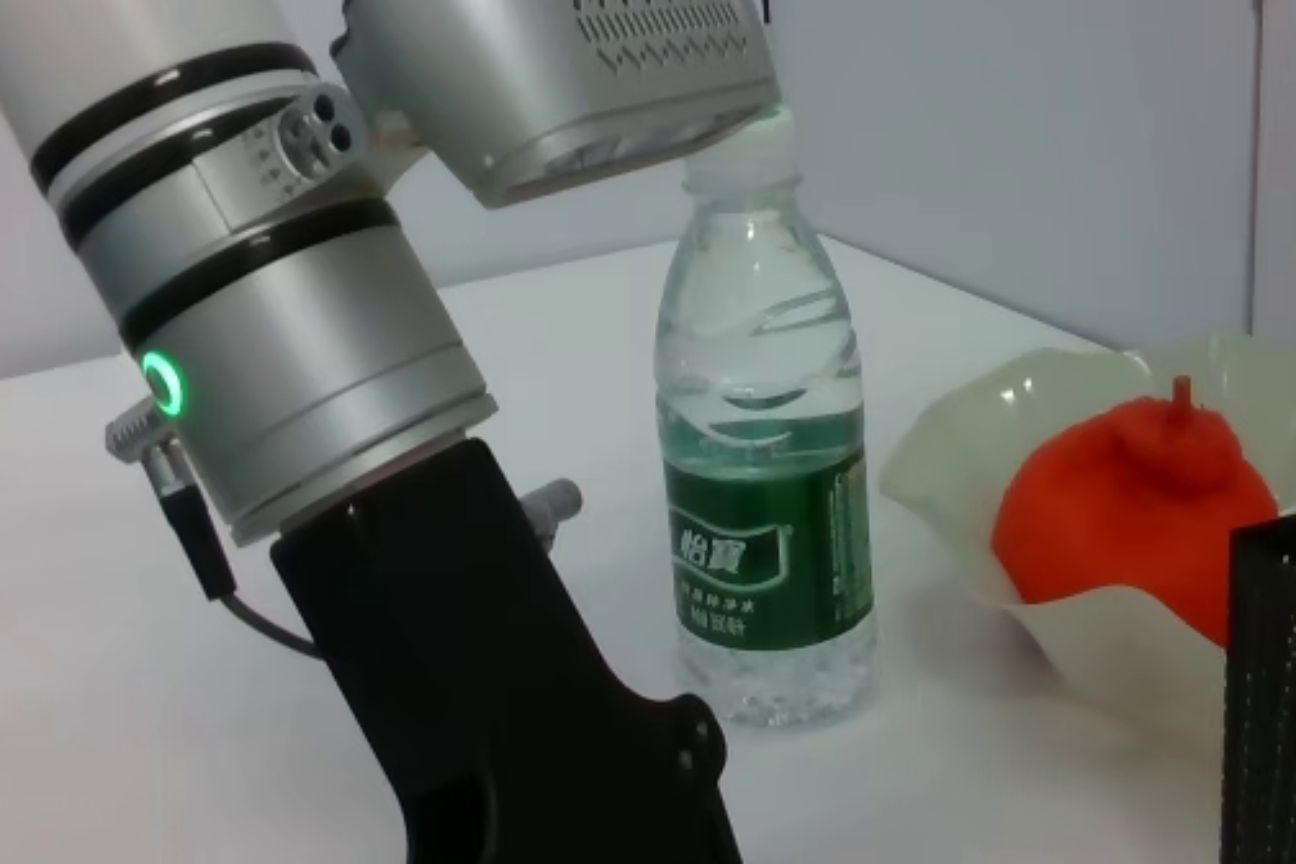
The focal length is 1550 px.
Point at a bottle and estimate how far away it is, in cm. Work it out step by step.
Position in the image: (754, 340)
Opposite edges: (658, 424), (859, 412)
Span in the image = sqrt((859 - 658)^2 + (424 - 412)^2) = 201 px
Physical span ≈ 5.7 cm
Depth = focal length * physical span / span in the image = 1550 * 5.7 / 201 = 44.0 cm
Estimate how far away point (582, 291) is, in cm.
89.5
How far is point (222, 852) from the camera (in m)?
0.426
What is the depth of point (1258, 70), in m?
0.623
